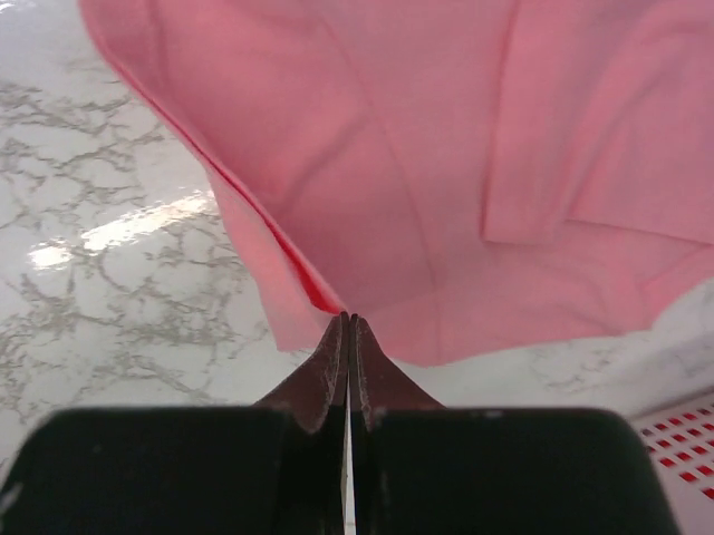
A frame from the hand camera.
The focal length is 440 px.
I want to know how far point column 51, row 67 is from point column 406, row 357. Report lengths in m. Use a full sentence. The distance of point column 51, row 67 from point column 406, row 357 is about 0.210 m.
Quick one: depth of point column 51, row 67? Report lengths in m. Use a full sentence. Judging by eye, point column 51, row 67 is 0.172 m from the camera.
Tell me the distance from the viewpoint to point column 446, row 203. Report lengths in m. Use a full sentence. In this image, the depth of point column 446, row 203 is roughly 0.220 m.
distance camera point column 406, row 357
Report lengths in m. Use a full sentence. Point column 406, row 357 appears at a camera distance of 0.242 m.
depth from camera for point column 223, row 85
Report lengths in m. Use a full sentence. The distance from the camera to point column 223, row 85 comes out to 0.185 m.
